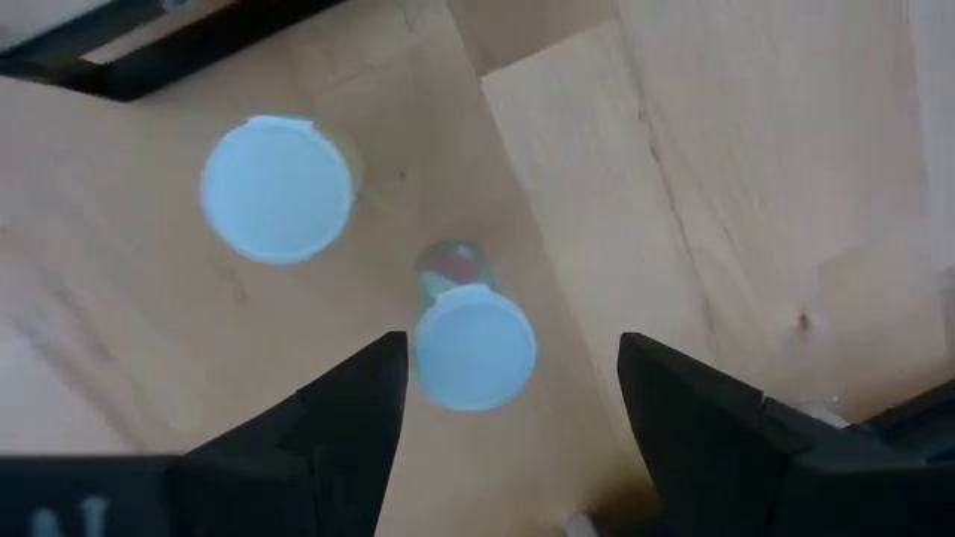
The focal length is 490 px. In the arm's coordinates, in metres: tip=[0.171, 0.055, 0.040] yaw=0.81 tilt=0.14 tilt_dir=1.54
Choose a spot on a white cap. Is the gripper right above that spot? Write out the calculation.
White cap: pixel (475, 348)
Going straight down, the gripper lands at: (523, 348)
Gap right in the picture ≈ -0.011 m
Gap up in the picture ≈ 0.005 m
Picture right, in the arm's axes = (cos(yaw), sin(yaw)) = (cos(0.81), sin(0.81)) = (0.689, 0.724)
Picture up, in the arm's axes = (-sin(yaw), cos(yaw)) = (-0.724, 0.689)
Move = gap right × picture right + gap up × picture up = -0.011 × (0.689, 0.724) + 0.005 × (-0.724, 0.689) = (-0.011, -0.005) m
Goal = tip + move = (0.171, 0.055) + (-0.011, -0.005) = (0.160, 0.050) m
Length of the move = √((-0.011)² + (-0.005)²) = 0.012 m
Lined up (within 0.02 m)? 0.012 < 0.02, so yes
